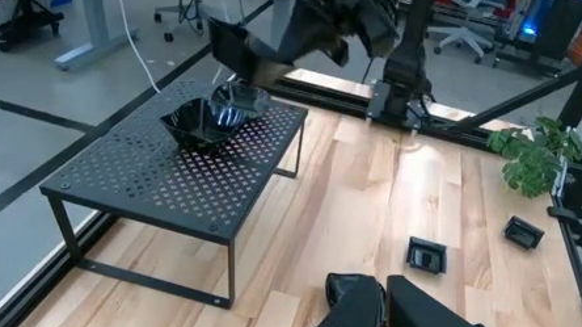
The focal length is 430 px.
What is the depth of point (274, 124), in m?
0.62
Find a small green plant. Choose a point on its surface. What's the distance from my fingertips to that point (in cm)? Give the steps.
Where the fingertips would meet: at (384, 298), depth: about 11.0 cm
Small green plant: at (535, 155), depth: about 80.8 cm
Ahead = object depth - fingertip depth = 80.8 - 11.0 = 69.8 cm
Right of the fingertips: about 35.3 cm
Down from the fingertips: about -15.0 cm
Total distance = sqrt(ahead^2 + right^2 + down^2) = sqrt(69.8^2 + 35.3^2 + (-15.0)^2) = 79.6 cm
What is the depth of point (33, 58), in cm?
248.9
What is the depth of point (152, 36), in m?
2.95
